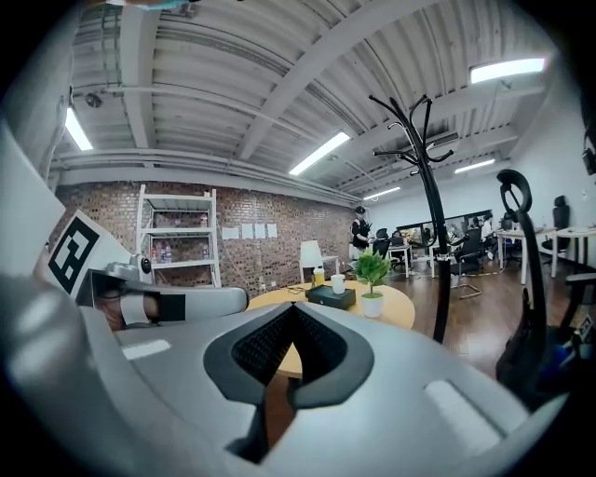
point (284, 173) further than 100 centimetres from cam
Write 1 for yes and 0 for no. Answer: 1
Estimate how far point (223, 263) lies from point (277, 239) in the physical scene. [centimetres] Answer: Roughly 125.5 centimetres
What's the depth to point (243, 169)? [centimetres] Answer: Roughly 242.5 centimetres
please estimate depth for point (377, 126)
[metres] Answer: Roughly 1.974 metres
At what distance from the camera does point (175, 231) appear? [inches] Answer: Roughly 57.3 inches
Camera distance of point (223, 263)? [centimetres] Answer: Roughly 236.7 centimetres
